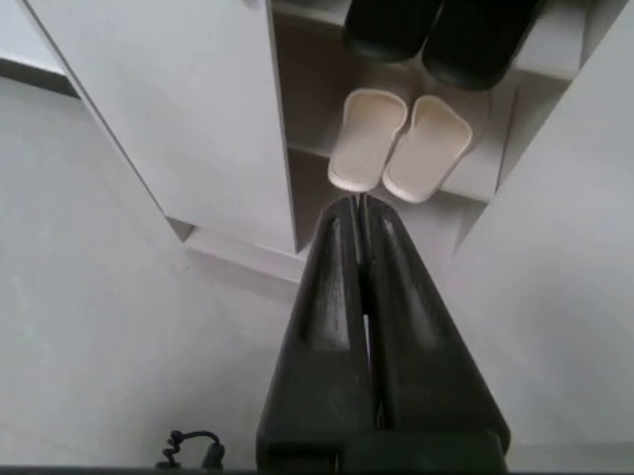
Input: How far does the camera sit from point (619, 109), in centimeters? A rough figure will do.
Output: 34 centimeters.
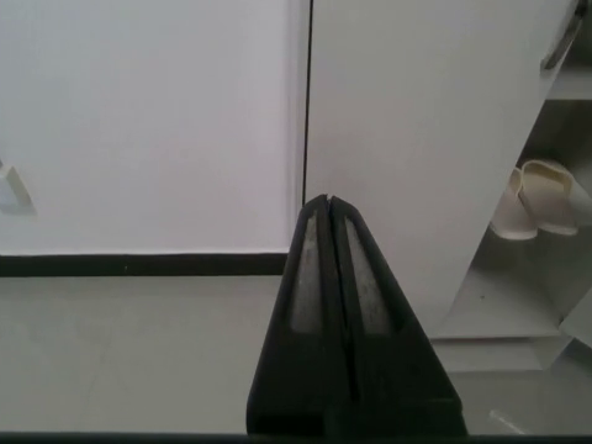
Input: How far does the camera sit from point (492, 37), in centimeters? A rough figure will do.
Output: 42 centimeters.
